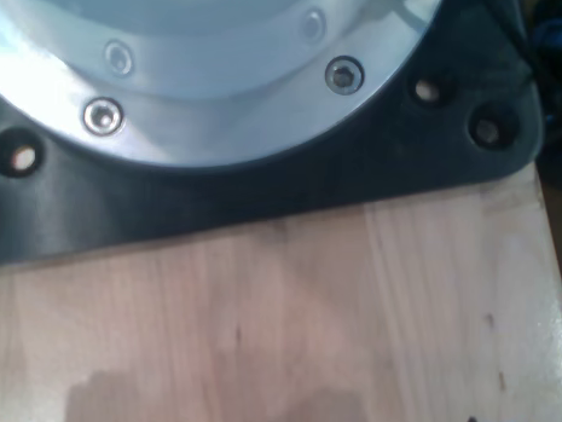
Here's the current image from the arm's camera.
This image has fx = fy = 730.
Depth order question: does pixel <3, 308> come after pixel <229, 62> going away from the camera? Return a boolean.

true

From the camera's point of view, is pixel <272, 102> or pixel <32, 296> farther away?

pixel <32, 296>

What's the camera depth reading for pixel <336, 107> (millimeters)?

roughly 159 mm

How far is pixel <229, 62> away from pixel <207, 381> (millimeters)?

roughly 88 mm

